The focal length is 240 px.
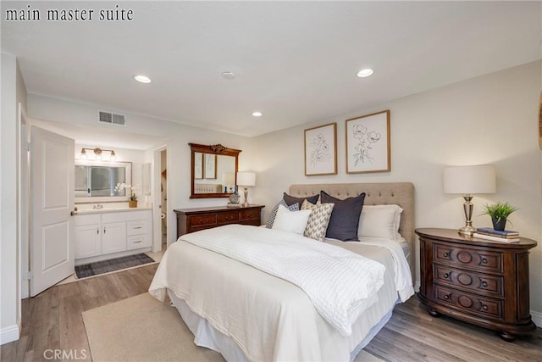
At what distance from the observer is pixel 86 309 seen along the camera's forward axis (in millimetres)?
2469

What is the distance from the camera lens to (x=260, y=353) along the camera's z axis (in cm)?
134

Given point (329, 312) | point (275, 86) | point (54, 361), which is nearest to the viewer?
point (329, 312)

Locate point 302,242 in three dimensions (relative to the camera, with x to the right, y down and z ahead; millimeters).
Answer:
(279, 537, 2084)

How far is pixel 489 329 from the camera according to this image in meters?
2.05

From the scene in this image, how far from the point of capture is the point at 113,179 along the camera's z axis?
4.82 metres

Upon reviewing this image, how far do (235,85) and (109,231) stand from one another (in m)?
3.50

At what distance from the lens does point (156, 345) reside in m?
1.91

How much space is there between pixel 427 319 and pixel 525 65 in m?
2.56

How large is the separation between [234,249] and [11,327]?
1958mm

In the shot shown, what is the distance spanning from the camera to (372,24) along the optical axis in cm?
164

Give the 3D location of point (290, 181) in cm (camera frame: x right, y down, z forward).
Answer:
(37, 2, 438)

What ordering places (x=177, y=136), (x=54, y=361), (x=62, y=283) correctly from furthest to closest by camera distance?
(x=177, y=136), (x=62, y=283), (x=54, y=361)

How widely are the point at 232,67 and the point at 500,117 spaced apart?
2.66 metres

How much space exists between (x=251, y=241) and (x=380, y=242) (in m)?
1.36

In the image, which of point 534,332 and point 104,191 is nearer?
point 534,332

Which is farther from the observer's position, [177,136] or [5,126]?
[177,136]

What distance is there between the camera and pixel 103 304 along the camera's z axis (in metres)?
2.58

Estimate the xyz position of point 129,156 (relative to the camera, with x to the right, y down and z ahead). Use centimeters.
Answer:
(-303, -53, 509)

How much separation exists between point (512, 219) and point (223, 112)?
11.6 ft

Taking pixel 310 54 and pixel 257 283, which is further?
pixel 310 54

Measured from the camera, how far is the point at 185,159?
13.7ft

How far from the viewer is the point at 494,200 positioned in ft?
7.71
